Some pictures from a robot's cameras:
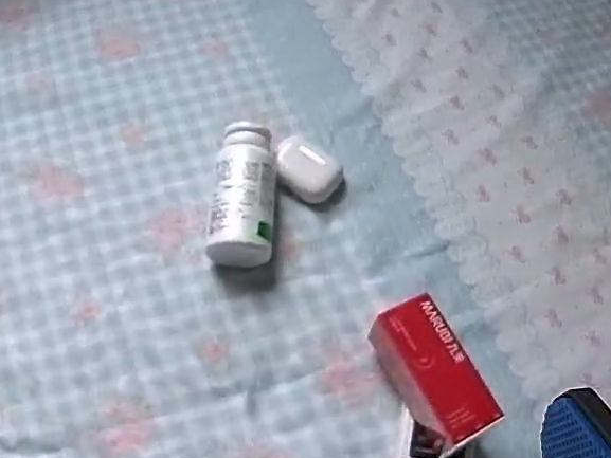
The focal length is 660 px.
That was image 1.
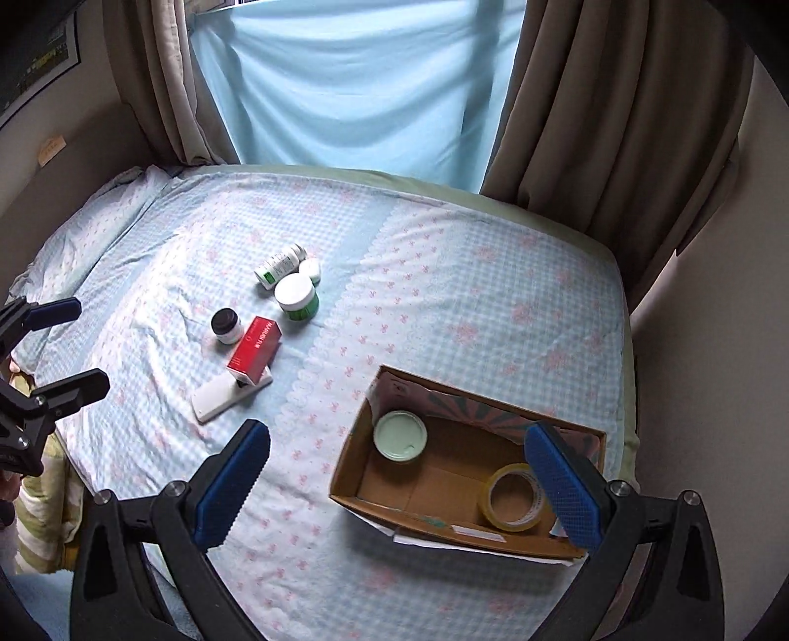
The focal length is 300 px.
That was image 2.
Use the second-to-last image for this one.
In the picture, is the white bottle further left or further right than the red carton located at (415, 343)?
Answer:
Left.
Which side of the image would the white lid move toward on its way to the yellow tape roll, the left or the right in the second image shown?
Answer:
Right.
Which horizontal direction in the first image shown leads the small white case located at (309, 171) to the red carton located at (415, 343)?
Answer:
Right.
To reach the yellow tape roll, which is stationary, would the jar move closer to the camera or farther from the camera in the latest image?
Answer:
Closer.
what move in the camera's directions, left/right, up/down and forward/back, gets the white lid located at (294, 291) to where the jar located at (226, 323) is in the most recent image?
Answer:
4.9 inches left, 2.2 inches down, 0.9 inches back.
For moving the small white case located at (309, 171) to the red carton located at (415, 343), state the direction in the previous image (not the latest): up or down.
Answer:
Down.
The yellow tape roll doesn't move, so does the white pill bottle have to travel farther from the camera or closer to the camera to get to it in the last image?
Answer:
Closer.
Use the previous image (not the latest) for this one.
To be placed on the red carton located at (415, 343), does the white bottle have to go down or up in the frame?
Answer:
Down.
